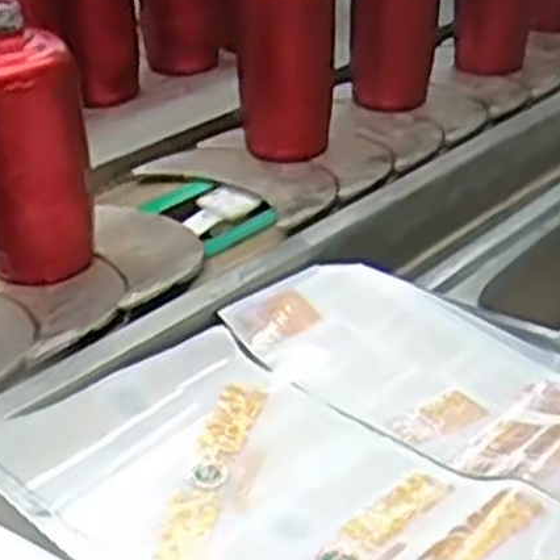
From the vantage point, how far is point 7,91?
2.246ft

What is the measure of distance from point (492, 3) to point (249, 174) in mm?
380

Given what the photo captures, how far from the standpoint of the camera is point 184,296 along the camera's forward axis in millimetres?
738

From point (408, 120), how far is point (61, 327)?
48.1 cm

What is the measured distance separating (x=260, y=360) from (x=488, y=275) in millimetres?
191

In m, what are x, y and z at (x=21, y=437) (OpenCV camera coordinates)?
(-0.147, 0.090, 0.601)

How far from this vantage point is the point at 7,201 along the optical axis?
73.2 cm

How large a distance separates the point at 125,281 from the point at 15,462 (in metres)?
0.20

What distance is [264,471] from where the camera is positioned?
59.5 centimetres

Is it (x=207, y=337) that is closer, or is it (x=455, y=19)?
(x=207, y=337)

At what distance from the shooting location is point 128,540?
0.55 m

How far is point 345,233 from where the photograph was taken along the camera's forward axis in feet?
2.65

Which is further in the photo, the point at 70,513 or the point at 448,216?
the point at 448,216

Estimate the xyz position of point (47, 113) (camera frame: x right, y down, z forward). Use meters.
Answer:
(-0.151, -0.108, 0.699)

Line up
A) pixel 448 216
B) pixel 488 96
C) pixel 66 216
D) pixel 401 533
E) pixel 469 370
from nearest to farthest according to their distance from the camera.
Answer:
pixel 401 533 → pixel 469 370 → pixel 66 216 → pixel 448 216 → pixel 488 96

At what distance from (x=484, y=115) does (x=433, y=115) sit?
0.05 metres

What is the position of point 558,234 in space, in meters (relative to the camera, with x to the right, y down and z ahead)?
(0.230, -0.038, 0.848)

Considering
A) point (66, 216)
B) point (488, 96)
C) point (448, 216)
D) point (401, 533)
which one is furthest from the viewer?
point (488, 96)

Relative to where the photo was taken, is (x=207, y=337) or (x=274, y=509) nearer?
(x=274, y=509)

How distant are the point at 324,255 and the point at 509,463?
26.8 cm

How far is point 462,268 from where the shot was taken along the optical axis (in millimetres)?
805

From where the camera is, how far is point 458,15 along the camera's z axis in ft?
3.80

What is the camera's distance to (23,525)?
19.05 inches
